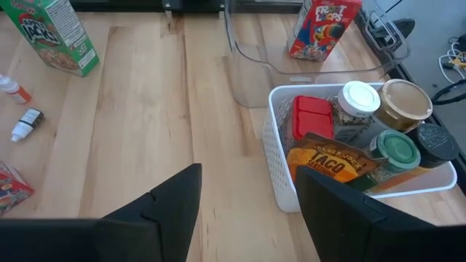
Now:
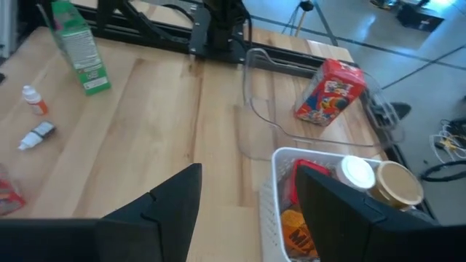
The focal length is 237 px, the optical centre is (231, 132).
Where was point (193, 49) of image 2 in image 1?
[167, 5]
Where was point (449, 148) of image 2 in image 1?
[459, 66]
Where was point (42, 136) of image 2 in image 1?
[31, 124]
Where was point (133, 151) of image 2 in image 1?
[127, 122]
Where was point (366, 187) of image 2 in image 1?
[372, 110]
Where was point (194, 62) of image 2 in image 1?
[172, 19]
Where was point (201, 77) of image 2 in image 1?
[182, 34]
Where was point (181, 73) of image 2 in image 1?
[160, 34]
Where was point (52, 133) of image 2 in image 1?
[40, 119]
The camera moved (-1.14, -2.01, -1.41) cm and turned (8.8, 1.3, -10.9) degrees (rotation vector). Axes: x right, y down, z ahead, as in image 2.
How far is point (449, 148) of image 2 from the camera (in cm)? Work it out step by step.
Match in image 1: (459, 66)
Lens distortion: small
Corrected for the turn = (459, 66) rotated by (-8.8, -1.3, 10.9) degrees = (450, 146)
Shift in y = 146 − 148 = -2 px, too small to triangulate
Estimated depth ≈ 189.7 cm
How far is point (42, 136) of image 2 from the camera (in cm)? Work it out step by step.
Match in image 1: (31, 124)
Lens distortion: small
Corrected for the turn = (31, 124) rotated by (-8.8, -1.3, 10.9) degrees = (25, 122)
Shift in x = 25 − 42 = -17 px
Pixels from centre = 25 − 231 = -206 px
Depth = (focal length × move right − pixels from centre × move ahead) / shift = (237 × (-1.14) − (-206) × (-1.41)) / (-17) = (-270.18 − 290.46) / (-17) = -560.64 / (-17) = 33.0 cm
